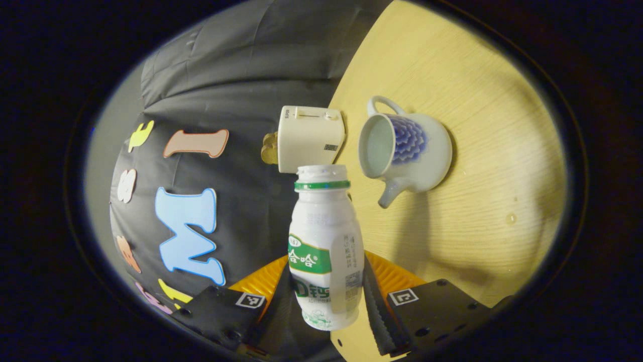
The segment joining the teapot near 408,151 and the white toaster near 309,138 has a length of 12 inches.
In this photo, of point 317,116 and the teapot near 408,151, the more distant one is point 317,116.
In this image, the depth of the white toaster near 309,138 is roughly 15 inches.
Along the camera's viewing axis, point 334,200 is 4 inches out.
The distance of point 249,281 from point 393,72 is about 14 inches.
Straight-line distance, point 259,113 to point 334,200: 27 inches.
